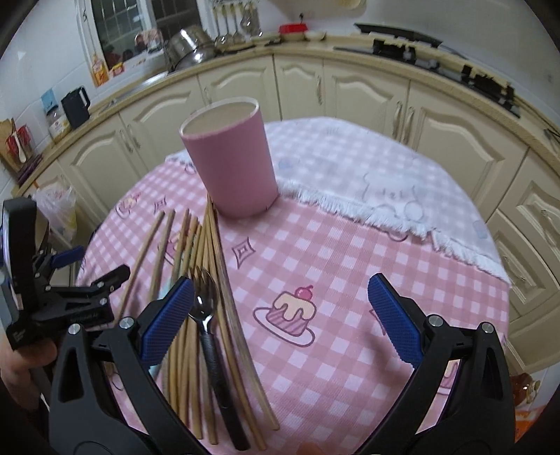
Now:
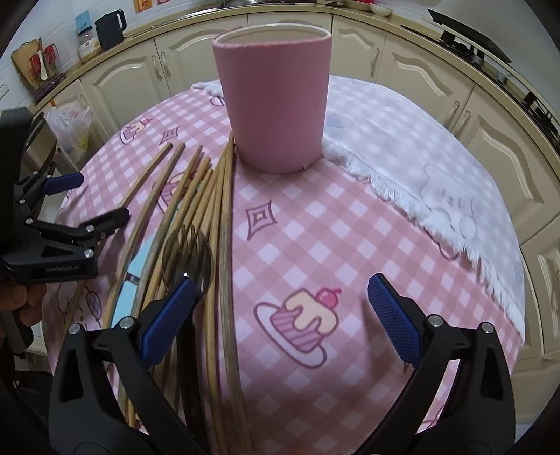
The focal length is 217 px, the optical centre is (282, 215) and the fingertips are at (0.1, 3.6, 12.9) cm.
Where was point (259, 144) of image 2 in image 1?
[230, 199]
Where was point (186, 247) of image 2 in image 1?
[195, 281]
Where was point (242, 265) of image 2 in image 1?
[238, 286]
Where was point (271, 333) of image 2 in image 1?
[269, 327]
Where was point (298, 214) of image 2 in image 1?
[270, 242]
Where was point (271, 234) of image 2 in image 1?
[253, 260]
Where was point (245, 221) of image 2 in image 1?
[233, 256]
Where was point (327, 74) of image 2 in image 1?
[265, 138]
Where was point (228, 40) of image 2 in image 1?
[189, 127]
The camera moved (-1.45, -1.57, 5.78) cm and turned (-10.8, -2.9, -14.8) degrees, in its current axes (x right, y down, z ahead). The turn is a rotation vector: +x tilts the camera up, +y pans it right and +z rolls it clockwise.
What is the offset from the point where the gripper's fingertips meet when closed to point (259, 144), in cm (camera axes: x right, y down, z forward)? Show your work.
Same point in image 1: (230, 199)
Lens distortion: small
With the camera's turn undone = (230, 199) rotated by (10.8, 2.9, 14.8) degrees = (251, 146)
Parallax in x = 251 − 259 = -8 px, too small to triangulate
Depth by eye ≈ 15.8 cm
Right of the camera ≈ -1.7 cm
Down from the camera ≈ -5.4 cm
From the fingertips = (right, down, depth) − fingertips = (-1.7, -5.4, 15.8) − (0.1, 3.6, 12.9) = (-1.8, -9.0, 2.9) cm
If I closed now, would that point be between the fingertips? no
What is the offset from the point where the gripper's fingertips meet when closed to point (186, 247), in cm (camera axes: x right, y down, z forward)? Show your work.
Same point in image 1: (195, 281)
Lens distortion: too large to triangulate
Depth by eye ≈ 13.2 cm
Right of the camera ≈ -6.3 cm
Down from the camera ≈ 2.1 cm
From the fingertips = (right, down, depth) − fingertips = (-6.3, 2.1, 13.2) − (0.1, 3.6, 12.9) = (-6.4, -1.5, 0.3) cm
If I closed now, would that point be between the fingertips? no
